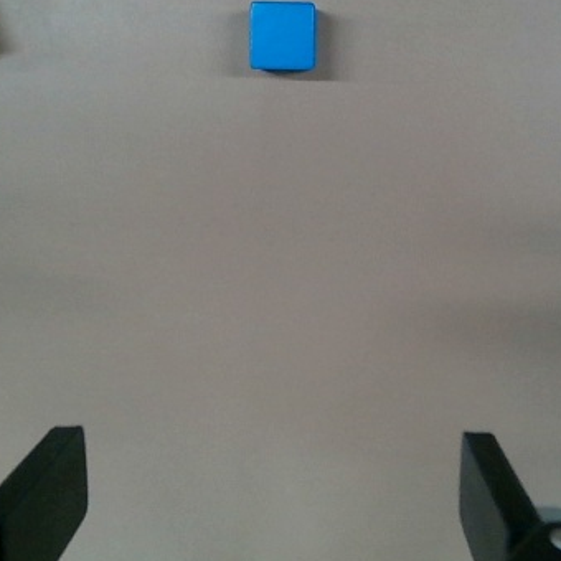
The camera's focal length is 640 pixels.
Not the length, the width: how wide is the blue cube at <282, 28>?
Something like 2 inches.

